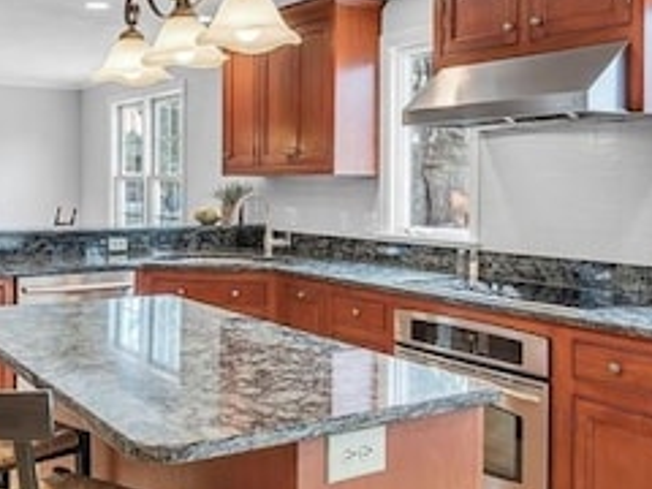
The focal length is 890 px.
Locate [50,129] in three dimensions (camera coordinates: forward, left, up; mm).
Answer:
(8859, 2810, 1180)

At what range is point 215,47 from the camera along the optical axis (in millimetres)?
2272

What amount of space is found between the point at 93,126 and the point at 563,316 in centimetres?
667

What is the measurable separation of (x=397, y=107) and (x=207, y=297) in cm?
140

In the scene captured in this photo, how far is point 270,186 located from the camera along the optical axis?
5575 mm

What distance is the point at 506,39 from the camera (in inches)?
140

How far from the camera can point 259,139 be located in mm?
5097

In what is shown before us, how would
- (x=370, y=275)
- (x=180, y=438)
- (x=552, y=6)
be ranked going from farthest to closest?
(x=370, y=275)
(x=552, y=6)
(x=180, y=438)

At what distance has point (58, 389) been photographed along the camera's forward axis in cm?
186

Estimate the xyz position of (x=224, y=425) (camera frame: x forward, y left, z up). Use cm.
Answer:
(161, 18, -32)

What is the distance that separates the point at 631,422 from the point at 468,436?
109cm

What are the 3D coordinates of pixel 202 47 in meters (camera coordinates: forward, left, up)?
(2.25, 0.32, 0.51)

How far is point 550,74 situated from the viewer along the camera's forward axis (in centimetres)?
323

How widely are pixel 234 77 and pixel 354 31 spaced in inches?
37.6

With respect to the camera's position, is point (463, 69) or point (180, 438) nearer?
point (180, 438)

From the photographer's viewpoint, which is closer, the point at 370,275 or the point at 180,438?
the point at 180,438

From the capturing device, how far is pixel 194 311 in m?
2.88

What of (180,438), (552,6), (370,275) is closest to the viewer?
(180,438)

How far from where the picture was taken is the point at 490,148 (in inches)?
159

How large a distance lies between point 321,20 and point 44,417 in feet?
11.2

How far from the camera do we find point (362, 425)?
169 centimetres

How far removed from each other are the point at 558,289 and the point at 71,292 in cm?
233
